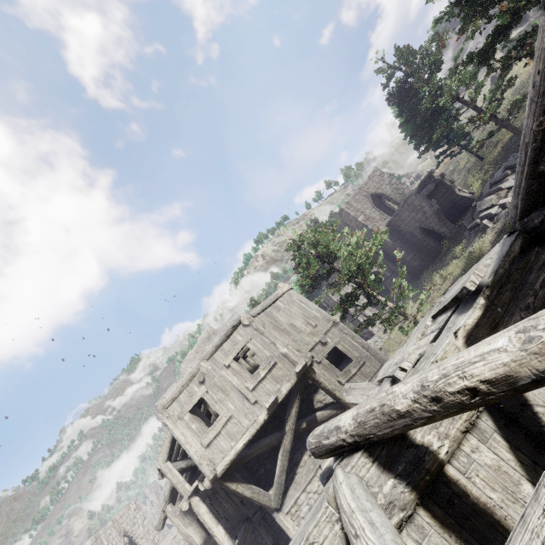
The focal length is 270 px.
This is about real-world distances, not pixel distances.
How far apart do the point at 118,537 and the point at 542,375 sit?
3248 centimetres

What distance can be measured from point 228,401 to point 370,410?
755 cm

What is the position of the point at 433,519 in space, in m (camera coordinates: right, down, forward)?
(1.90, 2.93, 3.23)

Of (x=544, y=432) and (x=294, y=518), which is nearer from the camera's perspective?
(x=544, y=432)

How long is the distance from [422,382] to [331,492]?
252 cm

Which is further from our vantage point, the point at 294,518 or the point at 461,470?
the point at 294,518

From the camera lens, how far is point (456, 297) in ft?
13.5

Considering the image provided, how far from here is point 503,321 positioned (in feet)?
12.3

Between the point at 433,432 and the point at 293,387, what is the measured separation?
6790mm

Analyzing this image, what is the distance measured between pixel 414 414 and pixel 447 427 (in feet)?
3.97

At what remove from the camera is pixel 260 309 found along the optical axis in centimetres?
1270

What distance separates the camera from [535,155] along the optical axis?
348 cm

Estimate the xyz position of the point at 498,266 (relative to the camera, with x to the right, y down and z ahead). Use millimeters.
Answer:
(3283, -80, 3957)

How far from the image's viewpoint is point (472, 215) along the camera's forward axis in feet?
64.6

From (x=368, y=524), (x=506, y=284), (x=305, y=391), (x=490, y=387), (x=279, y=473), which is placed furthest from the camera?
(x=305, y=391)

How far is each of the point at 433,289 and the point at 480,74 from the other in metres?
63.3

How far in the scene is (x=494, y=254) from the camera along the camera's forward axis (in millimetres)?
4371

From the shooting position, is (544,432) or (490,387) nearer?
(490,387)

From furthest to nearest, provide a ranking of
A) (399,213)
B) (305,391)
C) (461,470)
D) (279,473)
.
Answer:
(399,213) → (305,391) → (279,473) → (461,470)

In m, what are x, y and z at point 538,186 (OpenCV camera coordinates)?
(3.66, -1.18, 3.75)

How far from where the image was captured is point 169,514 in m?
12.8

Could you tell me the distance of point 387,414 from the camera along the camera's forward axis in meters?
2.88

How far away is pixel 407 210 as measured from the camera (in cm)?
2252
